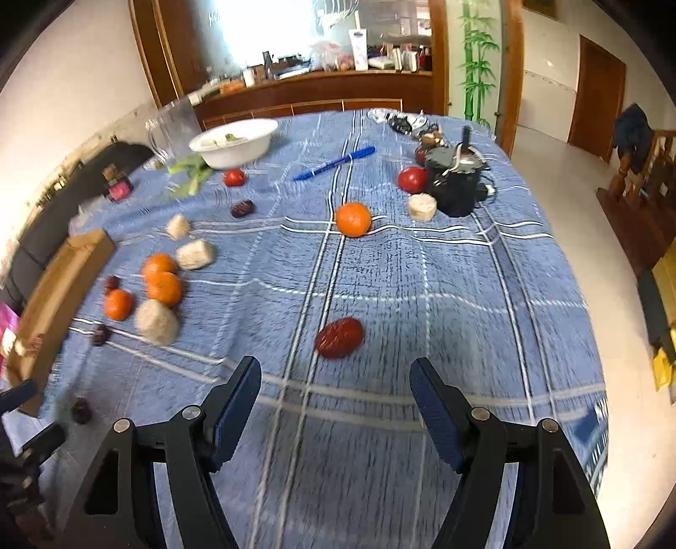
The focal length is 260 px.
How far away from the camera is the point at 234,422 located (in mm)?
73

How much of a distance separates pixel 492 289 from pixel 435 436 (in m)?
0.141

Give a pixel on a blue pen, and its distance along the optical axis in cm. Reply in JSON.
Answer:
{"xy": [334, 163], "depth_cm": 32.9}

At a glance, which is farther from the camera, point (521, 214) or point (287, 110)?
point (287, 110)

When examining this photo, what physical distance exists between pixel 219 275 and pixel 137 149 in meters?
1.493

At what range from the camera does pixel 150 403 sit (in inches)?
5.60

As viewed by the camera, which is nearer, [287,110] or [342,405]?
[342,405]

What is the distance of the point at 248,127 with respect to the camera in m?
0.409

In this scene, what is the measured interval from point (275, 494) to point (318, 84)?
1012 mm

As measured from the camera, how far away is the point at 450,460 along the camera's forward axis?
0.059 meters

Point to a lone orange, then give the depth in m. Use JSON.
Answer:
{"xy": [353, 218], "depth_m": 0.217}

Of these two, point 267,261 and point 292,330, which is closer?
point 292,330

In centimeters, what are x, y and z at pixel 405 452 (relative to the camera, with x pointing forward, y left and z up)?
(11.2, -3.7, -9.5)

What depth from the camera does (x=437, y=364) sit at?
0.138m

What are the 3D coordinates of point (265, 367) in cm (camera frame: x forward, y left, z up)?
(15.8, 4.8, -6.1)

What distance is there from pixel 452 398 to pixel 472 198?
209 millimetres

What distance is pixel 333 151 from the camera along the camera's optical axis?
1.190 feet

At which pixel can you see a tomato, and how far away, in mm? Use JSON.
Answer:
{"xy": [413, 179], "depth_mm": 254}

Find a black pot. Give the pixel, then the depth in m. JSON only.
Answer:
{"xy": [459, 181], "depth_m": 0.207}

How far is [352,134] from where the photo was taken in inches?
15.97

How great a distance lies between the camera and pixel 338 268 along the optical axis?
0.686ft

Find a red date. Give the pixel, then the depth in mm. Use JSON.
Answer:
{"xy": [339, 337], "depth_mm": 151}
